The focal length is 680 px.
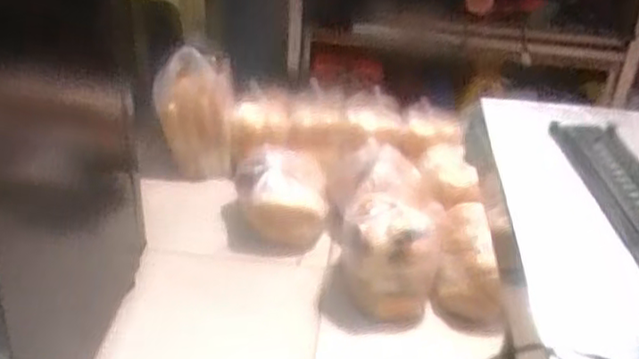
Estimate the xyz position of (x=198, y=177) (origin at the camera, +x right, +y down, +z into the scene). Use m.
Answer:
(-0.347, -0.006, 1.941)

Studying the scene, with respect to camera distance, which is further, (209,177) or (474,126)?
(209,177)

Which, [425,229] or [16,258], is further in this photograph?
[16,258]

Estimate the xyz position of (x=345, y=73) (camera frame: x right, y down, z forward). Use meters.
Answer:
(0.072, -0.290, 1.857)

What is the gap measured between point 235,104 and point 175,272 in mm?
519

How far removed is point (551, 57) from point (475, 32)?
0.651ft

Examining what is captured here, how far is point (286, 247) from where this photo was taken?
1702 millimetres

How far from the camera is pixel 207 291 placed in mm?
1605

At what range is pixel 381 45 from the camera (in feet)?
5.640

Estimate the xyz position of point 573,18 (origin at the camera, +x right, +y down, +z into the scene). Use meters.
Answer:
(0.627, -0.398, 1.670)

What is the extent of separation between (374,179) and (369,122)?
0.204 m

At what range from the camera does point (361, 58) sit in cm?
178.1

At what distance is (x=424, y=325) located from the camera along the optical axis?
1410mm

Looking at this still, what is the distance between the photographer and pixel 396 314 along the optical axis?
143.6 cm

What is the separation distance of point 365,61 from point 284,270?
583 millimetres

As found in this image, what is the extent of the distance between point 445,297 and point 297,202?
46.5cm

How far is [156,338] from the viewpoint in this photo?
5.066 ft

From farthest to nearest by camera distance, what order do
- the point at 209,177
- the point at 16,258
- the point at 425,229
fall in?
1. the point at 209,177
2. the point at 16,258
3. the point at 425,229

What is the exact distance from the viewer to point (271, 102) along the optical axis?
1.973m

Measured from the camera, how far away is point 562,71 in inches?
67.72

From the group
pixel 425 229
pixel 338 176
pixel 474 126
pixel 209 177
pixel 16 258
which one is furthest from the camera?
pixel 209 177

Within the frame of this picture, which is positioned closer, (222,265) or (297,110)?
(222,265)

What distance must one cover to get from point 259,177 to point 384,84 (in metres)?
0.427
